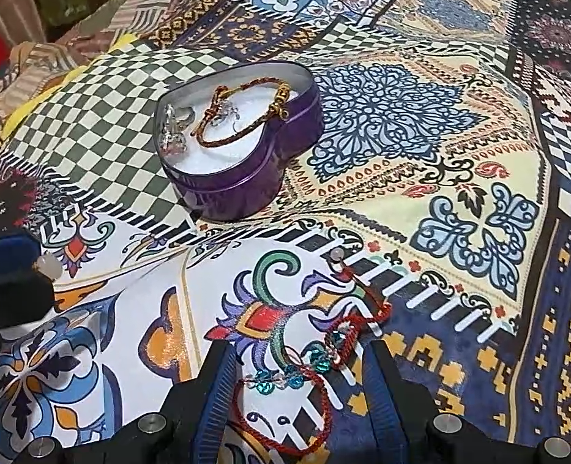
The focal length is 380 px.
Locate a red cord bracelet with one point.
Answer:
(306, 381)

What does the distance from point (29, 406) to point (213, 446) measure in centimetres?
8.5

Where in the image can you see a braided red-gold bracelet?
(239, 124)

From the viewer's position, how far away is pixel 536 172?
0.523 ft

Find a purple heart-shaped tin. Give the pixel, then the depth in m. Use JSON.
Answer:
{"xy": [245, 185], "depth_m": 0.179}

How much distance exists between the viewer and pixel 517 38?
427mm

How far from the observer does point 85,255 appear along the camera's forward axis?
19.5 centimetres

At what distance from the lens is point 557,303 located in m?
0.133

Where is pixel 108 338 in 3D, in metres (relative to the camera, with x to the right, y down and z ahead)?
(-0.067, 0.039, 0.127)

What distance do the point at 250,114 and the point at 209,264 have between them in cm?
9.6

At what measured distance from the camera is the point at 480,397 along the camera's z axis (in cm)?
10.8

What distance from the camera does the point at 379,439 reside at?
0.282 ft

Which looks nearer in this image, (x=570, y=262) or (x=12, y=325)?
(x=12, y=325)

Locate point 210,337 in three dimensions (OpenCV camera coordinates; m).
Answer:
(-0.026, 0.036, 0.125)

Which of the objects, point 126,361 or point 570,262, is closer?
point 126,361

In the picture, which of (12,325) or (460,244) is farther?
(460,244)

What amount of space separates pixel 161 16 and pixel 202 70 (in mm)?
690

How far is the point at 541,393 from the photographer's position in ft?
0.365

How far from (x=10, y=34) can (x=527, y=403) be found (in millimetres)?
1991

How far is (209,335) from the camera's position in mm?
126
